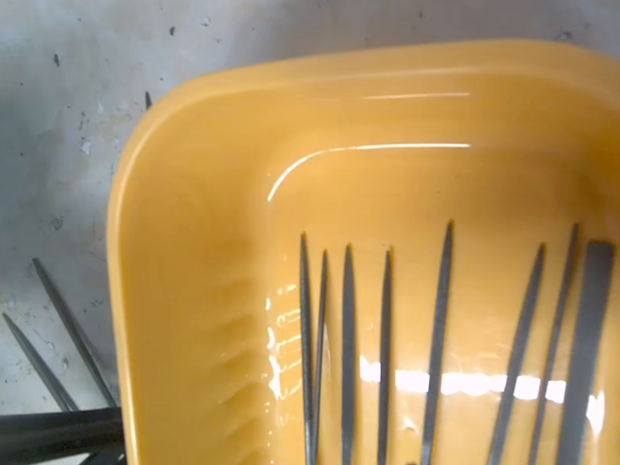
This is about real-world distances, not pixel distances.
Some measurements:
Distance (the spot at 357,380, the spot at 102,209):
165 millimeters
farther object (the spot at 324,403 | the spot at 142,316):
The spot at 324,403
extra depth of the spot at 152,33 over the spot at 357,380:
32 millimeters
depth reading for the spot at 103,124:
238 millimeters
